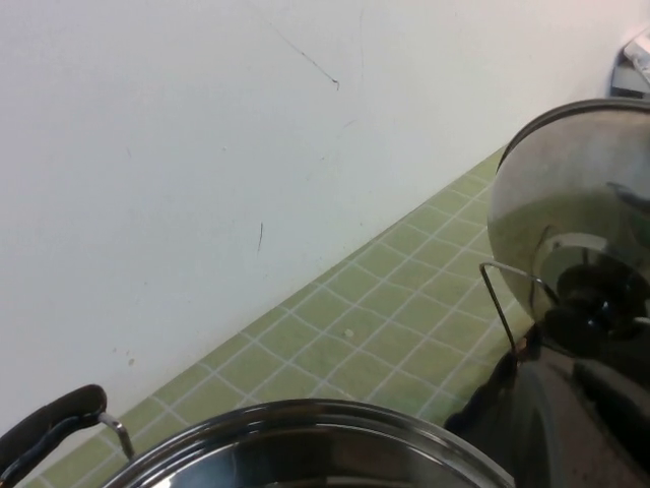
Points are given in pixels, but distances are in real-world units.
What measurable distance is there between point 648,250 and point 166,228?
32.9 centimetres

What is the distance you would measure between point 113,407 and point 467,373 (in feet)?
0.988

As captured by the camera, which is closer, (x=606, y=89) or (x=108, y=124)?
(x=108, y=124)

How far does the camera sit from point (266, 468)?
33.9cm

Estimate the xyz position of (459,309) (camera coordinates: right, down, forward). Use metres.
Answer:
(0.139, 0.058, 0.618)

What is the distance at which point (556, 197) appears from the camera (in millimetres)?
401

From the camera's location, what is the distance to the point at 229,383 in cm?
55.8

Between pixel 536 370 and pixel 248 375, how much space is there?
478 millimetres

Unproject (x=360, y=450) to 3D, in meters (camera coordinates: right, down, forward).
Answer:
(0.021, 0.106, 0.330)

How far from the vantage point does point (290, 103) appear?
0.525 metres

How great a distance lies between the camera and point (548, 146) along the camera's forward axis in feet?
1.355

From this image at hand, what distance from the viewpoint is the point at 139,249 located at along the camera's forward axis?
1.502 ft

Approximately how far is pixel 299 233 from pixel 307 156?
80 millimetres

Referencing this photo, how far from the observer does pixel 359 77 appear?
58.2cm

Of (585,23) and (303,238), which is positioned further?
(585,23)

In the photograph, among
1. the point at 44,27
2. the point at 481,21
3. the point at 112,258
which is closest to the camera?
the point at 44,27

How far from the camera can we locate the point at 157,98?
1.380ft

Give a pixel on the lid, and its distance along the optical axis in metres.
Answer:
(569,194), 0.396 metres
